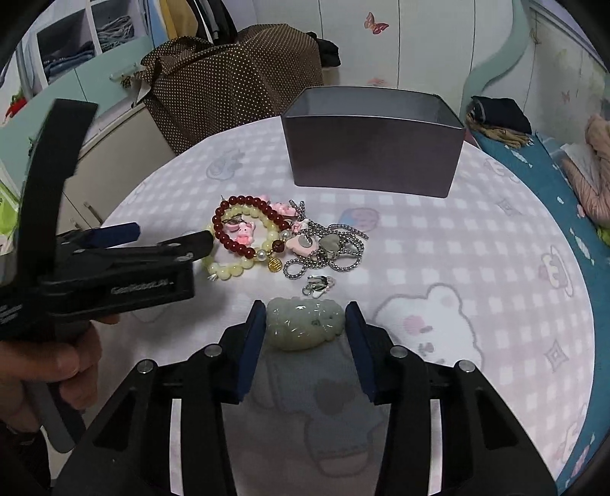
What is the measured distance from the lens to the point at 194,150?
0.989 feet

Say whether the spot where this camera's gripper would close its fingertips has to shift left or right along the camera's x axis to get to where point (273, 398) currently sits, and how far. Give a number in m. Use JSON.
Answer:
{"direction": "left", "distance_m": 0.018}

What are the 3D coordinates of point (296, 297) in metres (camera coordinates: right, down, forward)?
(-0.005, 0.030, 0.144)

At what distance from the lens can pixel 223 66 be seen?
47.6cm

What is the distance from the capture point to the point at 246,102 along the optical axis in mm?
542

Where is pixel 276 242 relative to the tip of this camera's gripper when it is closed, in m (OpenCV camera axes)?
(-0.020, -0.040, 0.028)

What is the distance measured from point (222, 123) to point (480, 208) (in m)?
0.72

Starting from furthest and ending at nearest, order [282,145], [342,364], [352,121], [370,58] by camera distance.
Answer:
[370,58]
[282,145]
[352,121]
[342,364]

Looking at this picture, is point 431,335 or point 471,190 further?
point 471,190

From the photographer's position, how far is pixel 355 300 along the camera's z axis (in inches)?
5.42

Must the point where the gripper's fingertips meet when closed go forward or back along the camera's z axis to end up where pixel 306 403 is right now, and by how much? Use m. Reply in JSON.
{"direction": "back", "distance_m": 0.025}

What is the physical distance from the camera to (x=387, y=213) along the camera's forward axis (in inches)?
6.94

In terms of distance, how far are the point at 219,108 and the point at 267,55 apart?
216 mm

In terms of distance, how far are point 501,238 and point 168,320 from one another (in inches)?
10.54

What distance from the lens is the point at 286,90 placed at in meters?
0.64

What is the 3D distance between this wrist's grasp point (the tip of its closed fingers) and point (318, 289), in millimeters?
20

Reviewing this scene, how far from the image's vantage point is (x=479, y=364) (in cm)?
9.7

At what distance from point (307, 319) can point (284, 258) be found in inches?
2.09

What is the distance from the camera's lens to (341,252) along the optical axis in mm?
157

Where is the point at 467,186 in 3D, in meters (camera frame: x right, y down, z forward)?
(0.160, -0.061, 0.185)

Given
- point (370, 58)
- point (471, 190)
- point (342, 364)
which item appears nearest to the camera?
point (342, 364)

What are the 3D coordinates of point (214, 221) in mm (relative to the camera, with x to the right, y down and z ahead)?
(-73, -22, 181)

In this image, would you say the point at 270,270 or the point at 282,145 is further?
the point at 282,145

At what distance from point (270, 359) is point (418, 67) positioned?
137.2cm

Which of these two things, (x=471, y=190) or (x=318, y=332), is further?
(x=471, y=190)

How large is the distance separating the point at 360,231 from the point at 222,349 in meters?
0.13

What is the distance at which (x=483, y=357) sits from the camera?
98 millimetres
